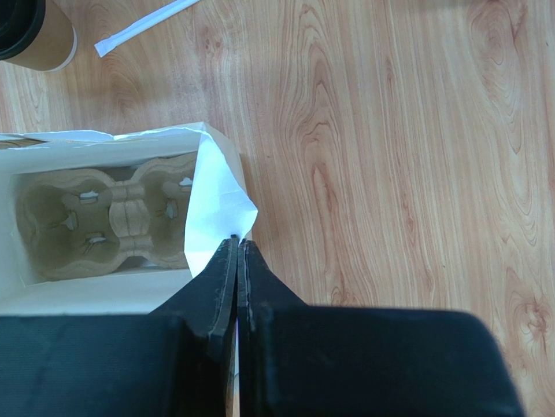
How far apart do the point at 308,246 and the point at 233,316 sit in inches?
12.15

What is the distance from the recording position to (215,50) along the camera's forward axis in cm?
37.0

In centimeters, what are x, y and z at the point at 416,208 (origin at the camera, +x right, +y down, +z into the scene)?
(13.9, 0.0, 39.4)

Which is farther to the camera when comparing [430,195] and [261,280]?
[430,195]

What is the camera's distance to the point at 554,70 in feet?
1.279

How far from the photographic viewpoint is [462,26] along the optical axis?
0.382 metres

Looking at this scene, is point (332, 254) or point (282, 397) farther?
point (332, 254)

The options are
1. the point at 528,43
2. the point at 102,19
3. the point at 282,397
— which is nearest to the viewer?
the point at 282,397

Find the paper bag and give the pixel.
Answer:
(219,187)

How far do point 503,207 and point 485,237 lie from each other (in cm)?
3.5

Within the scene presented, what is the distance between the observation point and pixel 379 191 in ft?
1.280

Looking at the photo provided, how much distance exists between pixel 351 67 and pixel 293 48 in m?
0.061

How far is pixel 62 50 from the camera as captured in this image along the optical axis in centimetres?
33.9

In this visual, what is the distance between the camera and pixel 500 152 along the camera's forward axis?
39.4 cm

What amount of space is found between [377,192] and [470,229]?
101 mm

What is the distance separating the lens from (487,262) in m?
0.402

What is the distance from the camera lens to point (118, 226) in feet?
1.139

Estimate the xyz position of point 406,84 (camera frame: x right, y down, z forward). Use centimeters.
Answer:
(12.6, -12.3, 38.3)
